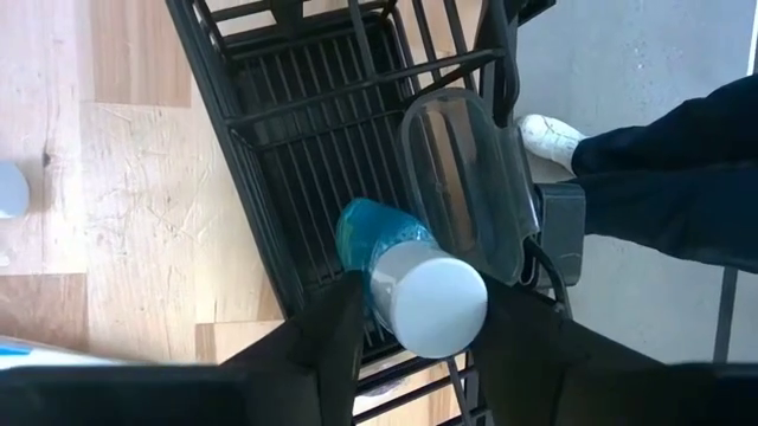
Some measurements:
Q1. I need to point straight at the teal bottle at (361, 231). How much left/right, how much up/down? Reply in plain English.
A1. Jog 0.6 in left and 0.4 in up.

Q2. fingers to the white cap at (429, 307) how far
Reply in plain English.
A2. 1.2 in, roughly.

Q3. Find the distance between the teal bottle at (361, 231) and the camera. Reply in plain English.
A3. Looks like 4.7 in.

